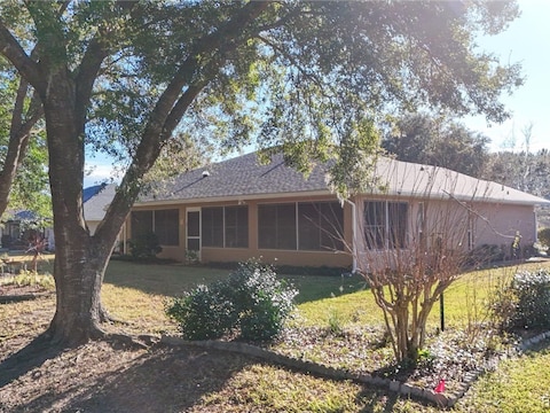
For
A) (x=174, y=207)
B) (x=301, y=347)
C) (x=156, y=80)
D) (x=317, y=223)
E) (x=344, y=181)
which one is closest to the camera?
(x=301, y=347)

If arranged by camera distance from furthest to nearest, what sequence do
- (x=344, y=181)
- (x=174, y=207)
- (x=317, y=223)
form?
(x=174, y=207)
(x=317, y=223)
(x=344, y=181)

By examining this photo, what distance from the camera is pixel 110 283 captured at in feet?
45.5

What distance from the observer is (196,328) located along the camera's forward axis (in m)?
6.59

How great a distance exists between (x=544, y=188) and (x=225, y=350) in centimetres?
4768

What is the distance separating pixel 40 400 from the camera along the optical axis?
17.9 feet

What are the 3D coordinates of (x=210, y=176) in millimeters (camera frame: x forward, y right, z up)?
(22011, -2927, 1368)

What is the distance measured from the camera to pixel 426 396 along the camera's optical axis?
484 centimetres

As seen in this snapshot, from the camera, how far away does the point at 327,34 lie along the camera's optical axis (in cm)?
764

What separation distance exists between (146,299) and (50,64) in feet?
19.9

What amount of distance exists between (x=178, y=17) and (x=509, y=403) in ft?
22.5

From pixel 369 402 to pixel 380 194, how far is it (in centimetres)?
632

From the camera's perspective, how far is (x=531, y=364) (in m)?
5.97

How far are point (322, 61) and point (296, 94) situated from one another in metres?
1.68

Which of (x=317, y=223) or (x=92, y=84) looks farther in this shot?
(x=317, y=223)

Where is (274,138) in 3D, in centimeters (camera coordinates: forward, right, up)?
(983, -2, 136)

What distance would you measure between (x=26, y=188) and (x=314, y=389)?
12.6m

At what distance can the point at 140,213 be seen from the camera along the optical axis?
77.3 feet

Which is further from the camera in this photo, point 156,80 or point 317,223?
point 317,223

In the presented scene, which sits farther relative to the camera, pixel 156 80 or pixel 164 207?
pixel 164 207

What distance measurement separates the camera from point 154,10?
25.4ft

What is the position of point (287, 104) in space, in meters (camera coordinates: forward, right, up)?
(9.75, 0.23, 2.01)

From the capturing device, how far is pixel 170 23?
25.6ft
